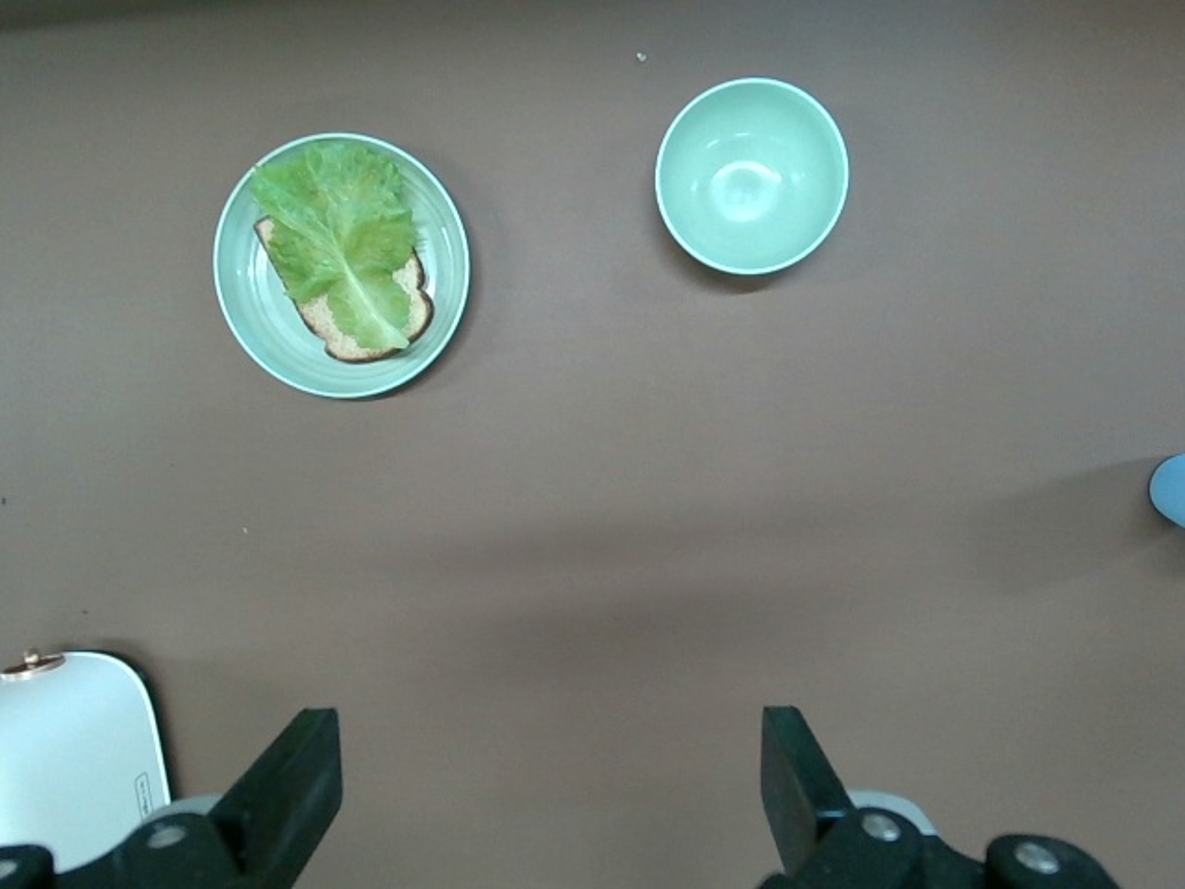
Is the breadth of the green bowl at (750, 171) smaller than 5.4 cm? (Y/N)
N
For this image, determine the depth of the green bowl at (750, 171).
That's 53.9 cm.
